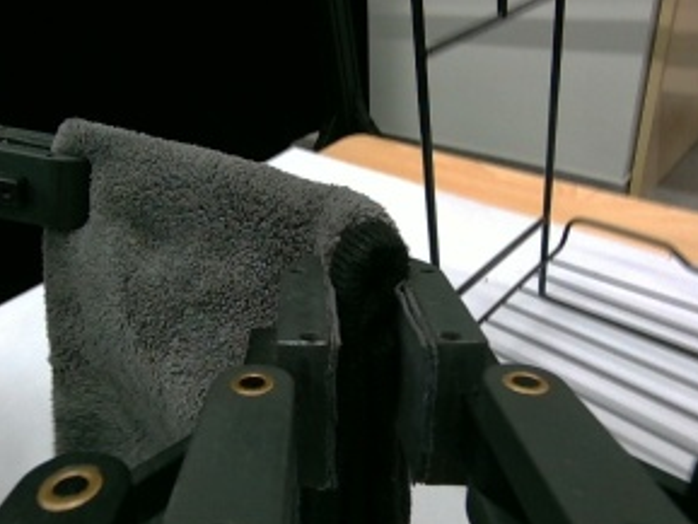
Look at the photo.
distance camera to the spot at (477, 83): 157.9 cm.
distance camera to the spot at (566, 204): 48.2 cm.
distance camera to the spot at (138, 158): 15.6 cm.
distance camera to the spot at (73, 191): 16.3 cm.
